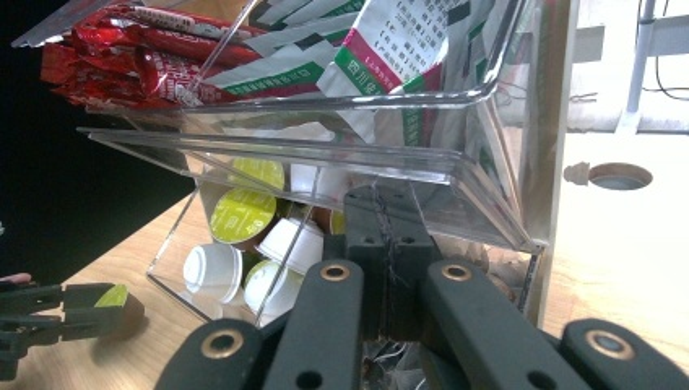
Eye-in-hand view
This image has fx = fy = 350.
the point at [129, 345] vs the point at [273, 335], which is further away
point at [129, 345]

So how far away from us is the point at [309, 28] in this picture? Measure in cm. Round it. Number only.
14

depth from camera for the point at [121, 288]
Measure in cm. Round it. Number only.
33

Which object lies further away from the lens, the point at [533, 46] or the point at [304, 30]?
point at [304, 30]

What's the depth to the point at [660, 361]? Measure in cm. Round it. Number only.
5

